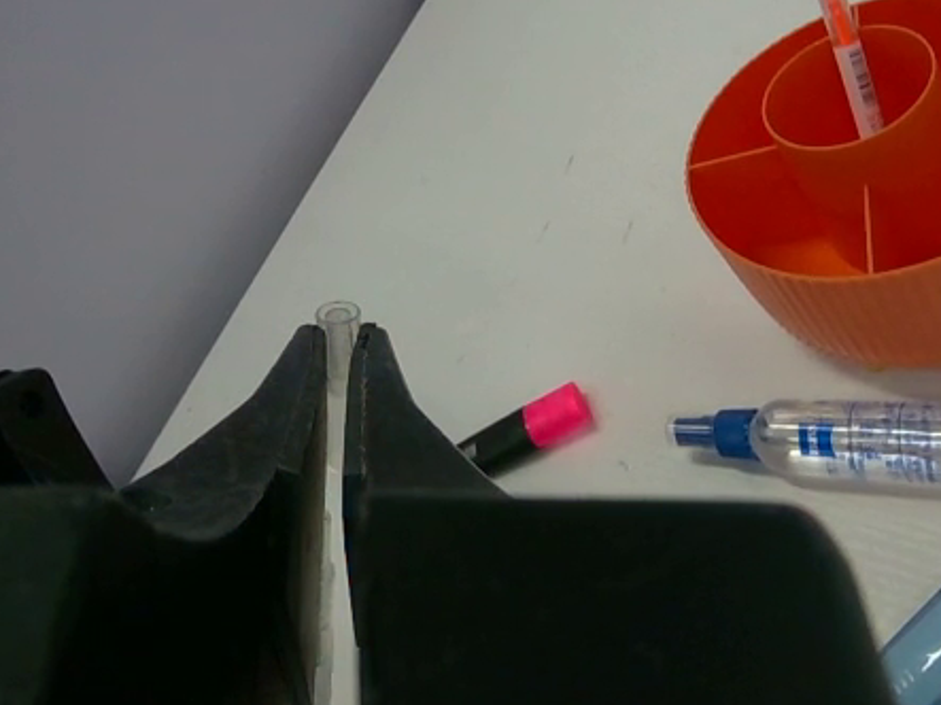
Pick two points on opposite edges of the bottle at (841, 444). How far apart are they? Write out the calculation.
Actual size ~ 3.5 cm
Edges: (841, 402), (841, 487)
Size in pixels = 487 - 402 = 85 px
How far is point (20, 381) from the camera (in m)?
0.218
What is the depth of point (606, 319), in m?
0.486
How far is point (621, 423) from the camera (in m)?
0.441
